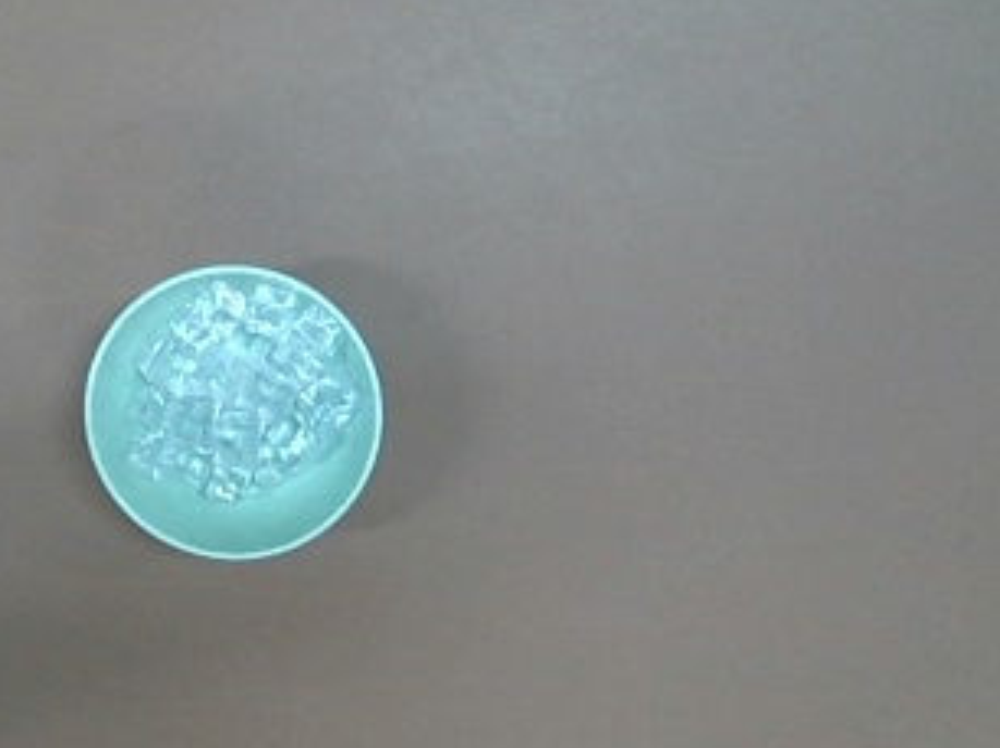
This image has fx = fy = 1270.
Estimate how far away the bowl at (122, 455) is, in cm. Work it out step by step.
Physical span ≈ 13.7 cm
Opposite edges: (83, 413), (383, 413)
Span in pixels = 383 - 83 = 300 px
Depth = focal length * physical span / span in pixels = 1270 * 13.7 / 300 = 58.0 cm
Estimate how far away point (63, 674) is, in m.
0.646
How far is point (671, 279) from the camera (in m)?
0.612
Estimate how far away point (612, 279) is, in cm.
61.2
